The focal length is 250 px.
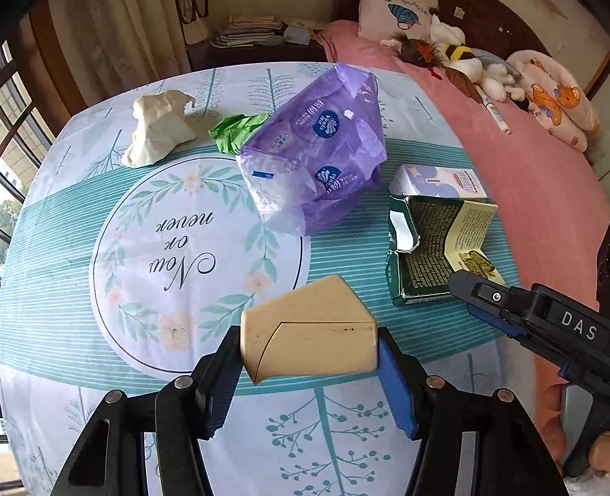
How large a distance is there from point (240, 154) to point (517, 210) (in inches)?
22.67

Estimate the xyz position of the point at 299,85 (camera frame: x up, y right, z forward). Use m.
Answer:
(0.211, -0.008, 0.280)

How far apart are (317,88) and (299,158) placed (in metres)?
0.056

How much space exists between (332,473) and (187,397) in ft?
0.396

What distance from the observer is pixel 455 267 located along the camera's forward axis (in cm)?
15.4

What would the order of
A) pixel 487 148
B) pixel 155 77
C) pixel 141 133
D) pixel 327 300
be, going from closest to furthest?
pixel 327 300 → pixel 141 133 → pixel 487 148 → pixel 155 77

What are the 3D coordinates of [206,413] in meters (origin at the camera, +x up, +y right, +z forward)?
(-0.051, -0.032, 0.063)

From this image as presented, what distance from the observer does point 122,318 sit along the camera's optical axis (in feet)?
0.484

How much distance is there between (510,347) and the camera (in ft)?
0.508

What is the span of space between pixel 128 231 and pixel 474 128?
777 millimetres

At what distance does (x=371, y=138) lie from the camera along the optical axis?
15.1cm

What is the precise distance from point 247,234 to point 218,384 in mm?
122

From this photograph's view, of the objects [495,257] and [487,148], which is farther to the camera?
[487,148]

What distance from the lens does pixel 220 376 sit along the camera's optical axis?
77mm

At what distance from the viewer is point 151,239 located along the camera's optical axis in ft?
0.577

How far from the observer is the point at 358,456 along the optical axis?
120 millimetres

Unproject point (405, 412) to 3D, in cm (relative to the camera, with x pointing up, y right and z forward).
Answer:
(-5.3, 3.3, 6.6)

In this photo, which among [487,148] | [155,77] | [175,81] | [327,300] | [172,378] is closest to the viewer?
[327,300]

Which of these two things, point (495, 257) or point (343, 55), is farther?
point (343, 55)

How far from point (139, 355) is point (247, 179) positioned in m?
0.140

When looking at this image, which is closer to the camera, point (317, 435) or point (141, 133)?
point (317, 435)

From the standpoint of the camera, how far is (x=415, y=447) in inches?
4.80

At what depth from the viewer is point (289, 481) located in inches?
4.33
